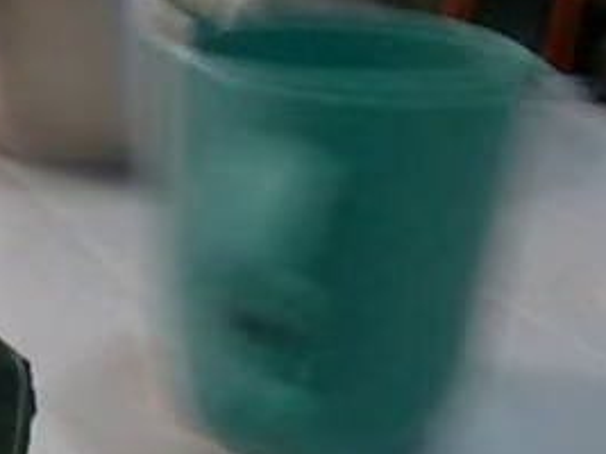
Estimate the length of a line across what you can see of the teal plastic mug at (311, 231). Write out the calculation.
Physical size ≈ 6.5 cm
Endpoints: (169, 191), (479, 280)
Size in pixels = √((479 - 169)² + (280 - 191)²) = 323 px
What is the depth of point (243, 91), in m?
0.165
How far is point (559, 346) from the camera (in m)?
0.284
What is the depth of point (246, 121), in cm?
16.8
